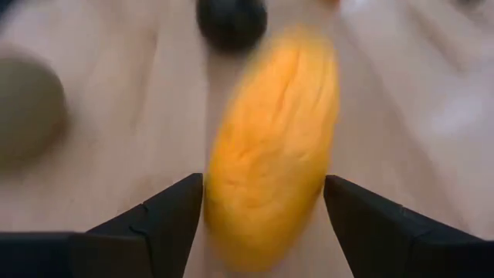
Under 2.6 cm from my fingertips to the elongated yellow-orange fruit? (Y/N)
Y
